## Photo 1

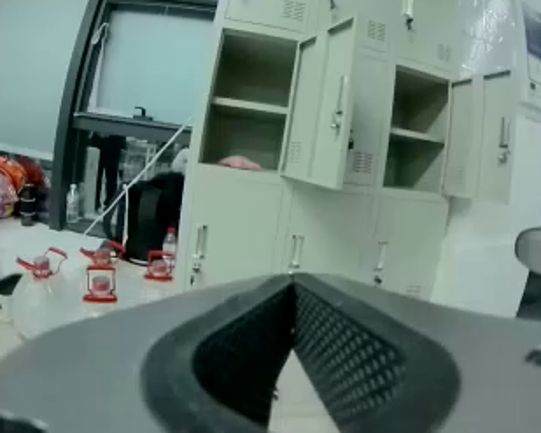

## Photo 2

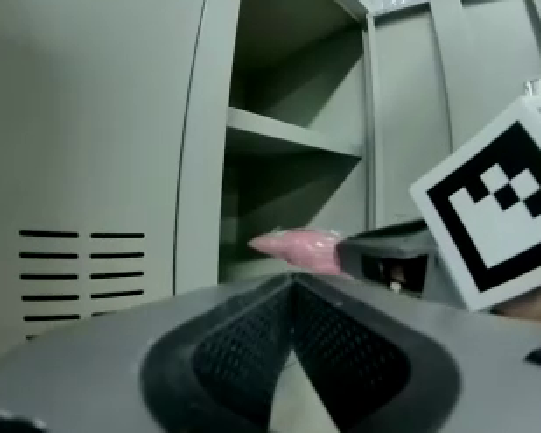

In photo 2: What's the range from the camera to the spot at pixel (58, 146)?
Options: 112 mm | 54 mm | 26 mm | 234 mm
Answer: 112 mm
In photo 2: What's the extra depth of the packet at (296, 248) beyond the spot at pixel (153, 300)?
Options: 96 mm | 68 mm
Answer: 96 mm
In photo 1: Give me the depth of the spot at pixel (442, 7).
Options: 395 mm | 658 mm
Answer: 658 mm
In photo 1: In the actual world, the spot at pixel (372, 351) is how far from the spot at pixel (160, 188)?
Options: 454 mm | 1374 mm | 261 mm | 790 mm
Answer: 1374 mm
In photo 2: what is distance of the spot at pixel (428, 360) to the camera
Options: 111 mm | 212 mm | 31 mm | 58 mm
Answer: 58 mm
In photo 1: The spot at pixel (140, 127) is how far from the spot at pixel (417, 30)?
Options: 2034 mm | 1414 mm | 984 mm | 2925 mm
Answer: 1414 mm
